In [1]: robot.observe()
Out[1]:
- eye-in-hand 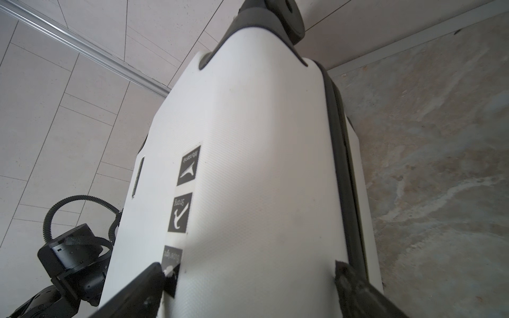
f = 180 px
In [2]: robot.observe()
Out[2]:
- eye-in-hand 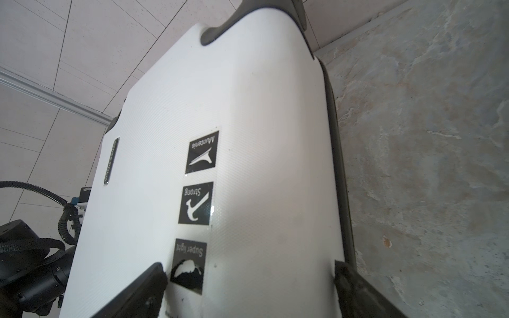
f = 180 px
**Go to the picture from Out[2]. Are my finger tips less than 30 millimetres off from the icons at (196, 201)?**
No.

